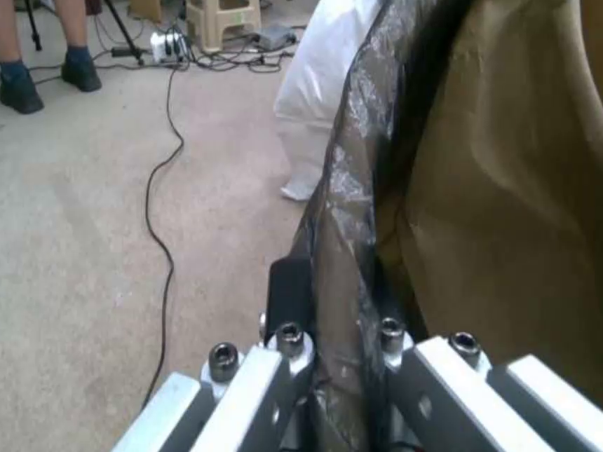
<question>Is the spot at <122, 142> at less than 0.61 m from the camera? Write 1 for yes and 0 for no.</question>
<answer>0</answer>
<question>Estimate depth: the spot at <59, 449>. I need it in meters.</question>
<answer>About 0.518 m.</answer>
